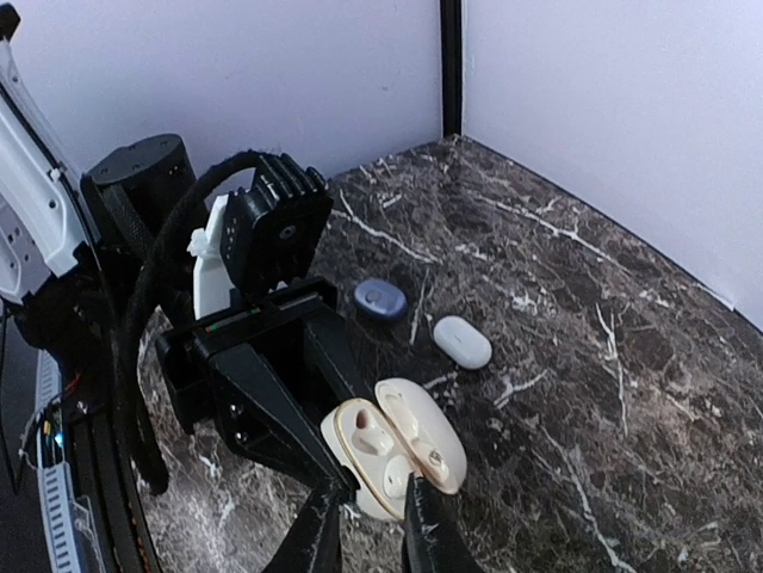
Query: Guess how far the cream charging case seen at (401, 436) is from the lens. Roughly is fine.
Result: About 0.15m from the camera.
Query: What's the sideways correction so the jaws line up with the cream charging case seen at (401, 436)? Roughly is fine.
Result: 0.01m to the right, roughly.
